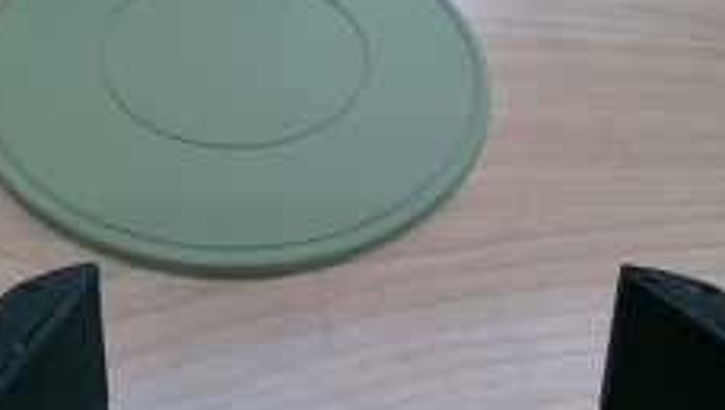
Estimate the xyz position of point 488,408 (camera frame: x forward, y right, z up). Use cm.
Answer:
(15.9, 2.9, -4.7)

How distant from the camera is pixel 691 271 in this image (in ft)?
0.637

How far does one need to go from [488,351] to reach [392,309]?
2.5 cm

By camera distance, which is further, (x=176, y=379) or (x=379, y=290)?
(x=379, y=290)

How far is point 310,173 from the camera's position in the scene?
18.9cm

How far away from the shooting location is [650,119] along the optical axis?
231mm

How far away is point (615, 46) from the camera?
25.3cm

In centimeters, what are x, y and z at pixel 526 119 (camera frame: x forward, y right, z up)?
(22.2, 5.0, 2.6)

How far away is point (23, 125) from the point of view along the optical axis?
18.4 cm

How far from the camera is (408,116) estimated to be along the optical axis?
209 millimetres

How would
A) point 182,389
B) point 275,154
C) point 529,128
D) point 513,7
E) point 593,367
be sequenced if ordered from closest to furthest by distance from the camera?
point 182,389 < point 593,367 < point 275,154 < point 529,128 < point 513,7

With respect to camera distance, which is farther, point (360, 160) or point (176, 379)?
point (360, 160)

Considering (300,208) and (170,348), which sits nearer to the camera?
(170,348)

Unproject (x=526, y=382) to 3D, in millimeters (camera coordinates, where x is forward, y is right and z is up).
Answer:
(165, 38, -42)

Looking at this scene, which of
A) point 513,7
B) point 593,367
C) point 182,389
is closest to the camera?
point 182,389

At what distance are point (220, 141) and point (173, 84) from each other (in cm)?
2.6

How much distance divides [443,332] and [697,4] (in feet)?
0.595

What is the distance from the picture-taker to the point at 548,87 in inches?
9.18

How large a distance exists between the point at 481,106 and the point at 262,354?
105mm

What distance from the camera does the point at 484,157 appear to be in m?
0.209

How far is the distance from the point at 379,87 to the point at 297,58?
0.027 meters

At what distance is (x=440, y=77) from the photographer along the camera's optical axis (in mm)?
222

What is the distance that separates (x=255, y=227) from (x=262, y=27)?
8.0 centimetres
